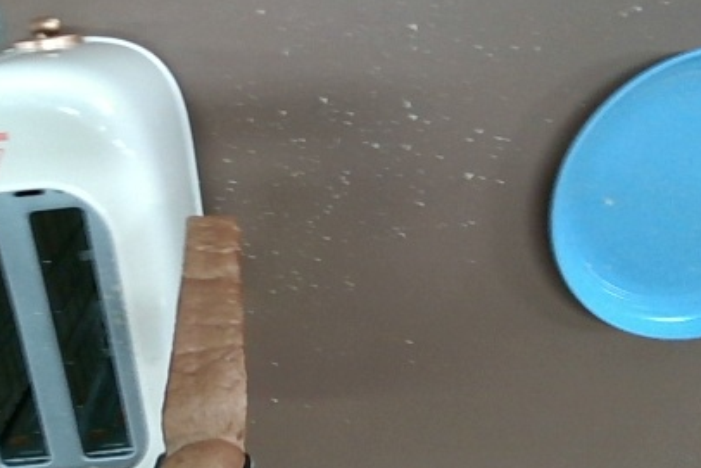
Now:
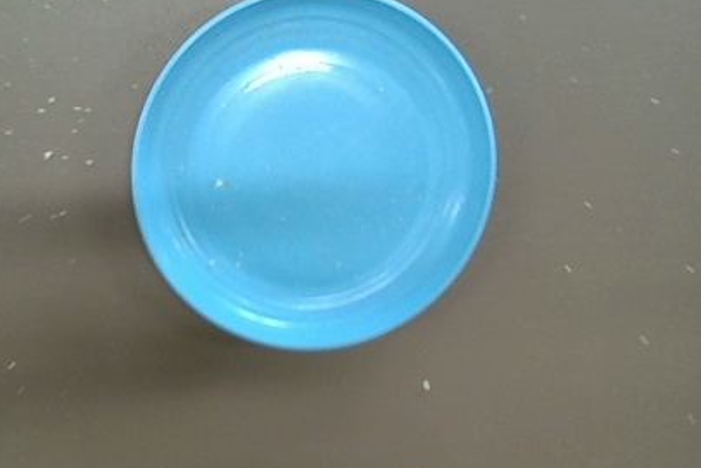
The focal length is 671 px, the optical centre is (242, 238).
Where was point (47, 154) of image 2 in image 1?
[468, 175]
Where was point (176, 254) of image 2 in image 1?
[569, 260]
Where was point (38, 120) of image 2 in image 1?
[466, 147]
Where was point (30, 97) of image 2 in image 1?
[462, 129]
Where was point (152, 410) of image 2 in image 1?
[513, 380]
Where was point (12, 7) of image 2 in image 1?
[461, 55]
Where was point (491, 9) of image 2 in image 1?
out of view
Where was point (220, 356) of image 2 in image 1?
[576, 340]
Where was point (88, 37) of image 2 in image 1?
[518, 80]
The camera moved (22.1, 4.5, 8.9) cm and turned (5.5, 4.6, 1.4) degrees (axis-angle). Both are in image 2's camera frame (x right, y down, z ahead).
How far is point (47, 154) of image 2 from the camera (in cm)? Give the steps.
In image 1: (468, 175)
Lens distortion: small
Corrected for the turn = (468, 175) rotated by (-5.5, -4.6, -1.4) degrees = (408, 236)
Parallax in x = 408 - 47 = 361 px
Pixels from centre = 408 - 242 = 166 px
Depth = (focal length * move right - pixels from centre * move ahead) / parallax = (671 * 22.1 - 166 * 8.9) / 361 = (14829.1 - 1477.4) / 361 = 13351.7 / 361 = 37.0 cm
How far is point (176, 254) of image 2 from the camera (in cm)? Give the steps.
In image 1: (569, 260)
Lens distortion: small
Corrected for the turn = (569, 260) rotated by (-5.5, -4.6, -1.4) degrees = (508, 316)
Parallax in x = 508 - 176 = 332 px
Pixels from centre = 508 - 242 = 266 px
Depth = (focal length * move right - pixels from centre * move ahead) / parallax = (671 * 22.1 - 266 * 8.9) / 332 = (14829.1 - 2367.4) / 332 = 12461.7 / 332 = 37.5 cm
